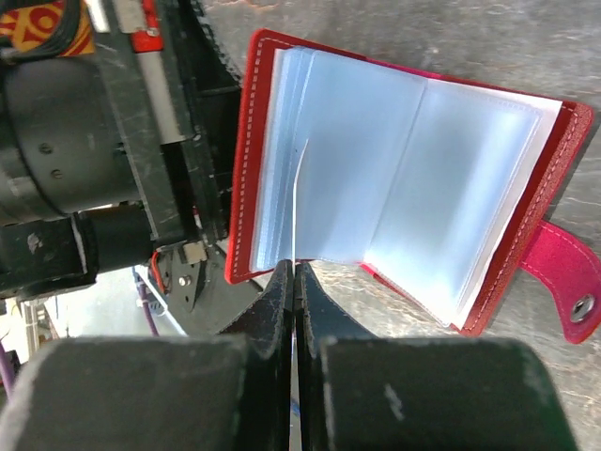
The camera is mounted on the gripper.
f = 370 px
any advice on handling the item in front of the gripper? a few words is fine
grip gently, don't crease the thin plastic

Tell which is farther away: the spot at [489, 159] or the spot at [101, 219].
I think the spot at [101, 219].

Which is nearer to us in this shot, the open sleeves at [394, 179] or the spot at [180, 121]?
Looks like the spot at [180, 121].

Depth reading at the spot at [481, 255]? [inches]
5.9 inches or so.

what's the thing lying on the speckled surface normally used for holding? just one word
cards

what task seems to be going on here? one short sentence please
the gripper seems to be working with a red card holder that has clear plastic sleeves.

